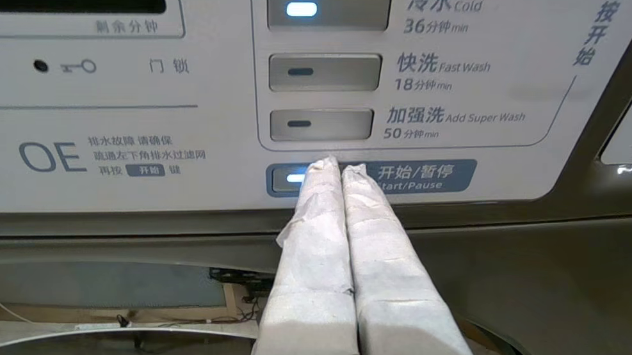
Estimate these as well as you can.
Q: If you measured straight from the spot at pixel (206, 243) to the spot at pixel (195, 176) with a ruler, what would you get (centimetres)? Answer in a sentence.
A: distance from the spot at pixel (206, 243) to the spot at pixel (195, 176) is roughly 3.4 cm
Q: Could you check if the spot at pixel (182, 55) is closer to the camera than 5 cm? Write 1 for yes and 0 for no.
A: 0
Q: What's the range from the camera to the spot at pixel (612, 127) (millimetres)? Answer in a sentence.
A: The distance between the lens and the spot at pixel (612, 127) is 134 mm.
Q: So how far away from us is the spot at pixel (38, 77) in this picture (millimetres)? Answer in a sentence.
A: The distance from the camera to the spot at pixel (38, 77) is 98 mm.
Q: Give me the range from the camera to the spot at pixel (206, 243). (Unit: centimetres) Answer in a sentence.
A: The distance between the lens and the spot at pixel (206, 243) is 14.5 cm.
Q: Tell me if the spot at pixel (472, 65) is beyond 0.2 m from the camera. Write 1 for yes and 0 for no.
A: 0
